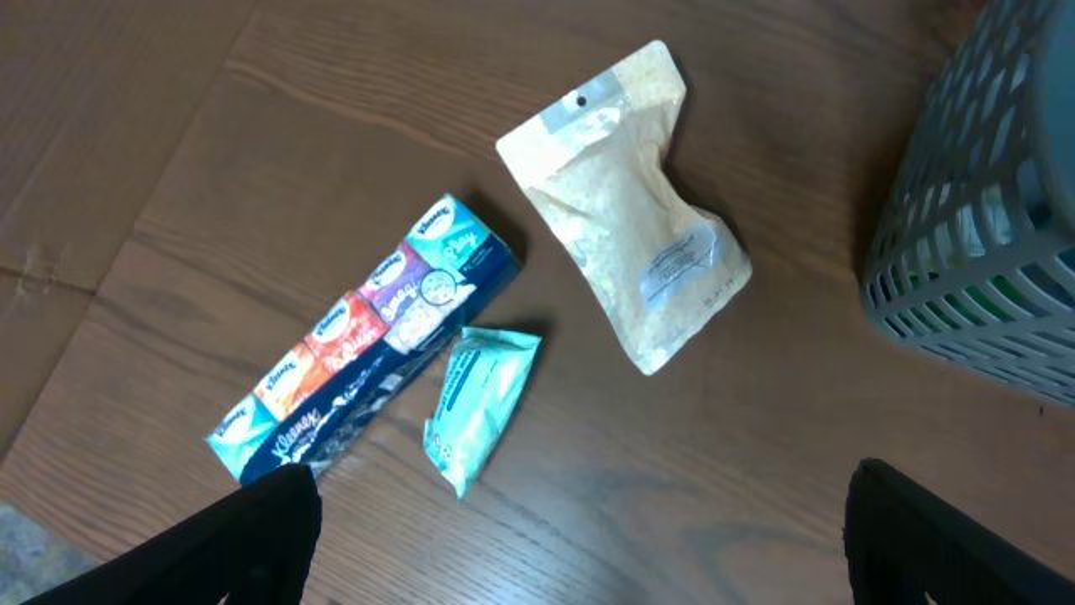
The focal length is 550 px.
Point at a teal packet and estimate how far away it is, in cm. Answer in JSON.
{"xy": [491, 360], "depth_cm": 39.5}
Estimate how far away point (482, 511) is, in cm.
42.4
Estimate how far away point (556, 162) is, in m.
0.46
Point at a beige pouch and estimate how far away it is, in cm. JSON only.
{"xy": [662, 261], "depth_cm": 39.6}
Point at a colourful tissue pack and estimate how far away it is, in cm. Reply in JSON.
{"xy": [296, 422], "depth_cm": 40.1}
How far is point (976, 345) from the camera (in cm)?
30.0
